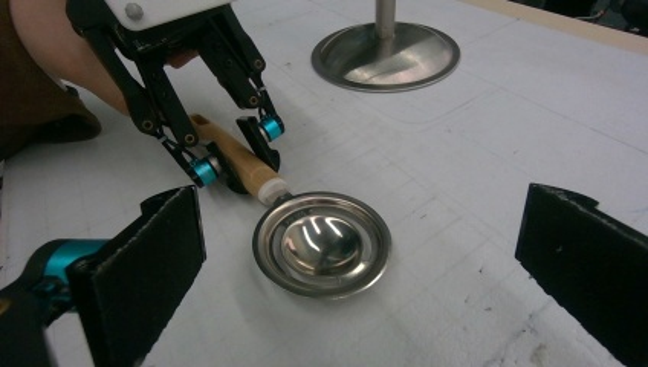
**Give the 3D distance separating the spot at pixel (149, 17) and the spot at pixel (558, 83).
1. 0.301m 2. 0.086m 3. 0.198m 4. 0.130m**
1

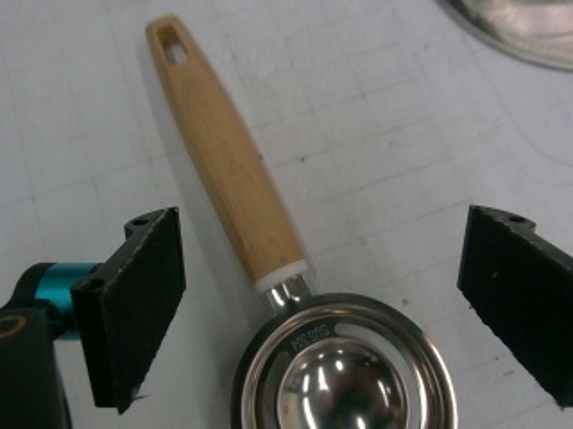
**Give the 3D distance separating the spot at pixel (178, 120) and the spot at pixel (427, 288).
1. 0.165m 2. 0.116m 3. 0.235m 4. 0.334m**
2

